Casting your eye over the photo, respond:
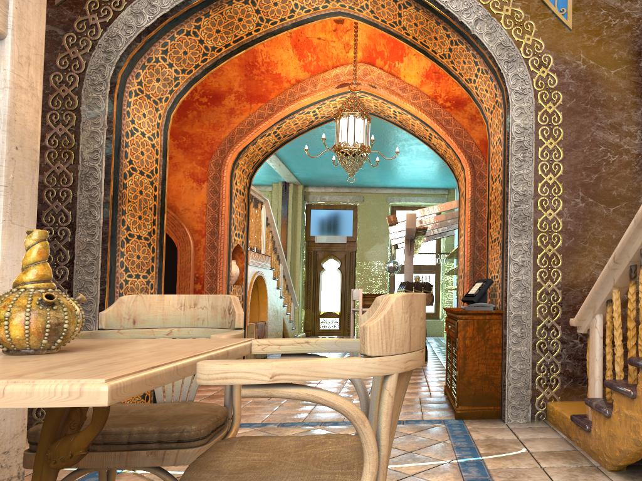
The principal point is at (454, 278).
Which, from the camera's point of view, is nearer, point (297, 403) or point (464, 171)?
point (297, 403)

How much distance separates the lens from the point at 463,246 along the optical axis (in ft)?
27.9

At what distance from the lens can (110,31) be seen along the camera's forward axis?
4709 mm

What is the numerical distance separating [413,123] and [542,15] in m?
3.86

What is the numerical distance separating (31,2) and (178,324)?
1.96 metres

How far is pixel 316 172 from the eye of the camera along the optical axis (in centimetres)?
1400

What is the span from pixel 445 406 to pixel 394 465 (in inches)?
79.4

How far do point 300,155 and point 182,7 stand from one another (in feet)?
24.5

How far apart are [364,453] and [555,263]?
399 centimetres

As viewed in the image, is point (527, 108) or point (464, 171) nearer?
point (527, 108)

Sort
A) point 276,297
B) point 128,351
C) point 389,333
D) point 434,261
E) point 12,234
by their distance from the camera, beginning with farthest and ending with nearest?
1. point 434,261
2. point 276,297
3. point 12,234
4. point 128,351
5. point 389,333

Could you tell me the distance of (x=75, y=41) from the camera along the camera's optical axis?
4.79 metres

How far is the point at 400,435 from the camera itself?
4474mm

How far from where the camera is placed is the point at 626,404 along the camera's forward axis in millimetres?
3281

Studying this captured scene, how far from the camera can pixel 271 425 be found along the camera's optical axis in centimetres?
482

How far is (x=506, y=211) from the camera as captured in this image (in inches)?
200

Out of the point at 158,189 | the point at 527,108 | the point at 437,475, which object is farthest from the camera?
the point at 158,189

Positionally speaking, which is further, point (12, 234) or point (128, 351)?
point (12, 234)

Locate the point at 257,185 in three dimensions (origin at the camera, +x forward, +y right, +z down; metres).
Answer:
(15.55, -5.65, -2.71)

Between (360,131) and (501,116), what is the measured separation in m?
2.52

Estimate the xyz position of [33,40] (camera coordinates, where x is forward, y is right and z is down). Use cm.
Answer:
(288, -227, -129)

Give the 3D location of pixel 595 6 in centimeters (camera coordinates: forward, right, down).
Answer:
(523, 138, -267)

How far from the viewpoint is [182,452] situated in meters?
1.99
